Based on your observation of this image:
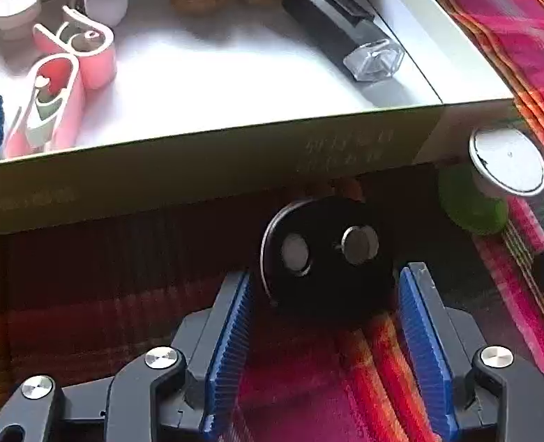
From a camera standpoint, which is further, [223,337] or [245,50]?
[245,50]

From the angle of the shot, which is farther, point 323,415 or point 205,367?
point 323,415

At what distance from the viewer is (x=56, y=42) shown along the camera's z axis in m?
0.149

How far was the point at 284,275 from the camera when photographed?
114 mm

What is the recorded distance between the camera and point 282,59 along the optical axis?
186 mm

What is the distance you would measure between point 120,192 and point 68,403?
0.067 m

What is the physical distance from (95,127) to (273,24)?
10.3cm

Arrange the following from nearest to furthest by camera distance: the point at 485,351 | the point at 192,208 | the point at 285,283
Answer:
the point at 485,351 < the point at 285,283 < the point at 192,208

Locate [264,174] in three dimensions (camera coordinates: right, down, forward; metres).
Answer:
(-0.002, -0.015, 0.138)

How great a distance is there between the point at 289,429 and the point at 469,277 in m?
0.082

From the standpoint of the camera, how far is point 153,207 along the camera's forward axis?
13.6 cm

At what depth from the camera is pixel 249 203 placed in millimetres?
147

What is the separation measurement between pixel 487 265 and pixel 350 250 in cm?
6.6

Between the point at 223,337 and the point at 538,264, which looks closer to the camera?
the point at 223,337

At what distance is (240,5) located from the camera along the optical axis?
203 mm

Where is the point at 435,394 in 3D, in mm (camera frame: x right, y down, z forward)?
(32, 36, 78)

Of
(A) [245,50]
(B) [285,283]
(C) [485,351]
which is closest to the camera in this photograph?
(C) [485,351]

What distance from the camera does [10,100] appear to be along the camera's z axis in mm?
154

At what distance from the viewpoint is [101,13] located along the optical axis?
170 mm

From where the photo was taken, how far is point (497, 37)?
0.227m

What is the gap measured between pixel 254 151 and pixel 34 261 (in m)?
0.081

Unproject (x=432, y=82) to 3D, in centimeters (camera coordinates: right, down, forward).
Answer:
(7.7, -6.6, 18.9)
